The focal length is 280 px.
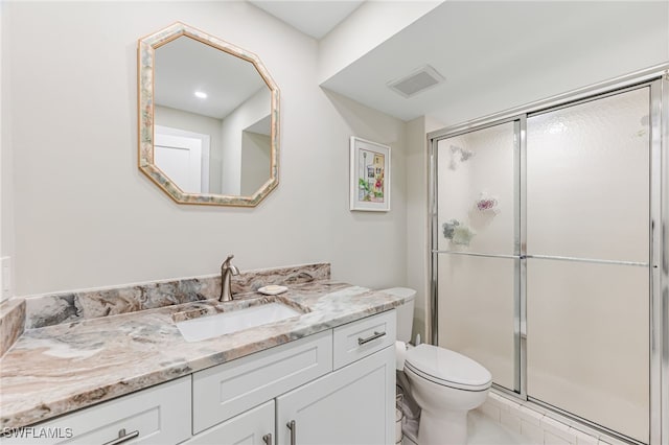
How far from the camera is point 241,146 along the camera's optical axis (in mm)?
1438

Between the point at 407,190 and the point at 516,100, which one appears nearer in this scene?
the point at 516,100

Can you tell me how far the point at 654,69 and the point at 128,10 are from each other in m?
2.43

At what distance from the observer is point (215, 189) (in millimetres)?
1344

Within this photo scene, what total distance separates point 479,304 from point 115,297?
221cm

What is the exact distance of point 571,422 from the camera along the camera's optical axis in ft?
5.35

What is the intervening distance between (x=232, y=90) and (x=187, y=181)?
532mm

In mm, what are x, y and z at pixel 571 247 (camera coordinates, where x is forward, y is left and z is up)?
(1720, -1475, -153)

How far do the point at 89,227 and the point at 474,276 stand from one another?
2.29 meters

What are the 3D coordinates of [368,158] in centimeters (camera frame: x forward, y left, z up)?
(204, -25, 47)

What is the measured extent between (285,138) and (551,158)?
1696 mm

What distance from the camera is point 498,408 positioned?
1807mm

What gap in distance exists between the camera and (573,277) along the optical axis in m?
1.71

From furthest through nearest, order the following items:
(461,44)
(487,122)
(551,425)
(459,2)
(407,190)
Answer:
(407,190)
(487,122)
(551,425)
(461,44)
(459,2)

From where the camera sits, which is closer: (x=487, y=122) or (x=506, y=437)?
(x=506, y=437)

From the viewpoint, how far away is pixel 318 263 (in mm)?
1719

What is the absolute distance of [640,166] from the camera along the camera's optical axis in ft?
4.83

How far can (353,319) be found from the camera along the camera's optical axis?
107cm

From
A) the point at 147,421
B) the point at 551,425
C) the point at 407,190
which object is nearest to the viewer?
the point at 147,421

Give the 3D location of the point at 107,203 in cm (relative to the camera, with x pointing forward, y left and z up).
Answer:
(108, 89, 8)

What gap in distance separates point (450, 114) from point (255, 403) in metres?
2.22

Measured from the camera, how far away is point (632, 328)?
1509 millimetres

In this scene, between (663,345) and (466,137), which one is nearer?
(663,345)
